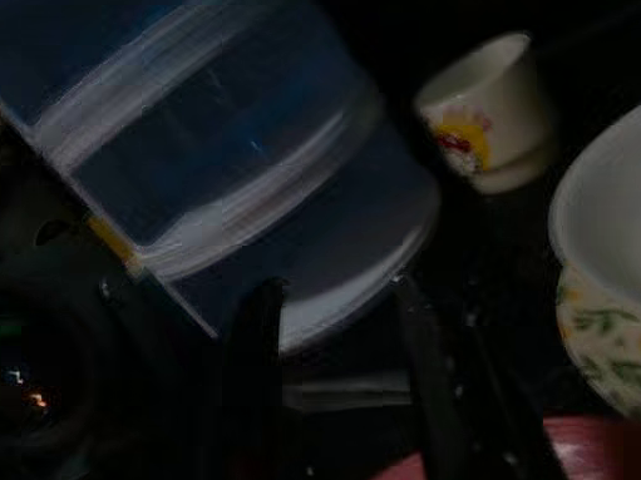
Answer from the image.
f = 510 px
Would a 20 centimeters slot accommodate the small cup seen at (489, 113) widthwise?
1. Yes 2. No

1

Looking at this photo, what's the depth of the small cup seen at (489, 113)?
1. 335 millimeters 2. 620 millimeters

1

